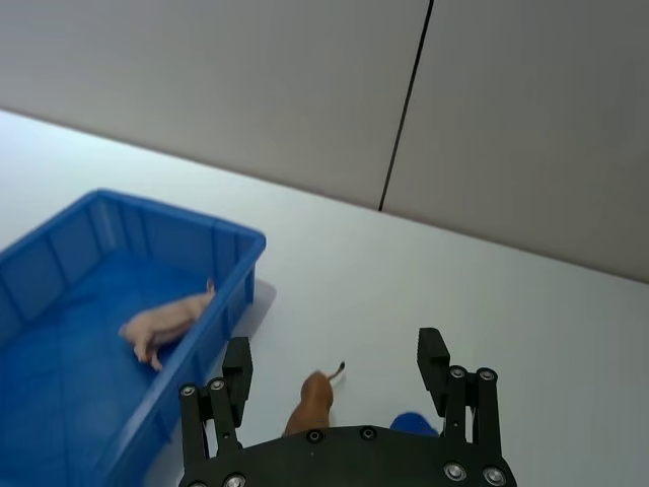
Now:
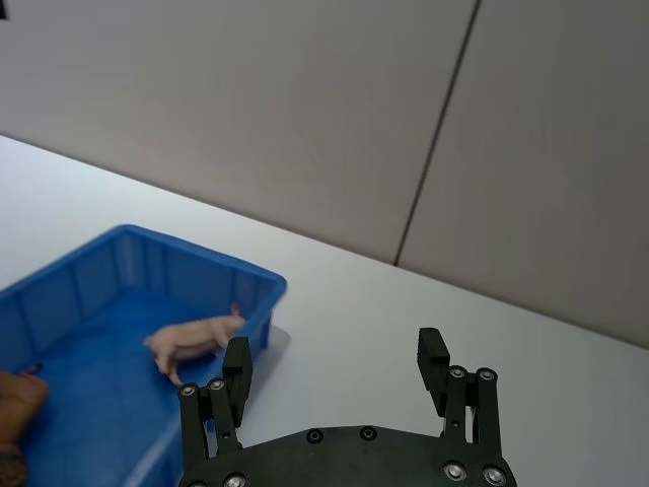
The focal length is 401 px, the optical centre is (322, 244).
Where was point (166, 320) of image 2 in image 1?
[151, 281]
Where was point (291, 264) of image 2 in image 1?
[272, 215]
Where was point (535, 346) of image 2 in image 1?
[516, 283]
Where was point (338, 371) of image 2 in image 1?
[322, 320]
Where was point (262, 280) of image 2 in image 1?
[241, 236]
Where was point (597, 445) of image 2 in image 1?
[568, 372]
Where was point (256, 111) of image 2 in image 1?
[224, 57]
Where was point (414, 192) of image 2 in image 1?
[394, 135]
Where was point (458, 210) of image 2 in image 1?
[439, 152]
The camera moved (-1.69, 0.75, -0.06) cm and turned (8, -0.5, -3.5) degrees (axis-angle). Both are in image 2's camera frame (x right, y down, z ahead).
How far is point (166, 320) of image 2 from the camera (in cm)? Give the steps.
Match in image 1: (151, 281)
Lens distortion: small
Corrected for the turn = (151, 281) rotated by (-8, 0.5, 3.5) degrees = (148, 328)
Shift in x = 148 - 166 = -18 px
Pixels from centre = 148 - 322 = -174 px
Depth = (focal length * move right - pixels from centre * move ahead) / shift = (401 * (-1.69) - (-174) * (-0.06)) / (-18) = (-677.69 - 10.44) / (-18) = -688.13 / (-18) = 38.2 cm
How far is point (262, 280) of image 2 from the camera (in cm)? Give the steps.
Match in image 1: (241, 236)
Lens distortion: small
Corrected for the turn = (241, 236) rotated by (-8, 0.5, 3.5) degrees = (243, 287)
Shift in x = 243 - 262 = -19 px
Pixels from centre = 243 - 322 = -79 px
Depth = (focal length * move right - pixels from centre * move ahead) / shift = (401 * (-1.69) - (-79) * (-0.06)) / (-19) = (-677.69 - 4.74) / (-19) = -682.43 / (-19) = 35.9 cm
